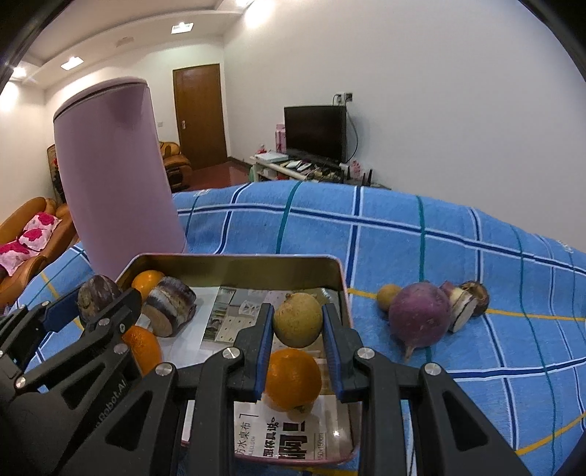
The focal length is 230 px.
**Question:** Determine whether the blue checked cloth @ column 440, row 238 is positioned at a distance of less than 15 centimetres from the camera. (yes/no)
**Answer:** No.

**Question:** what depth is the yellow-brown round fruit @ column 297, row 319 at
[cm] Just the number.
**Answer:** 10.5

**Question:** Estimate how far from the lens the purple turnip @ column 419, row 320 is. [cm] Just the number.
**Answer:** 13.5

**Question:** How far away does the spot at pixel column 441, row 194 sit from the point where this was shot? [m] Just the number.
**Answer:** 1.114

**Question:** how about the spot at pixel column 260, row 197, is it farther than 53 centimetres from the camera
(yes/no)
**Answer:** No.

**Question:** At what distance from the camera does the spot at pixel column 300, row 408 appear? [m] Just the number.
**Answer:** 0.113

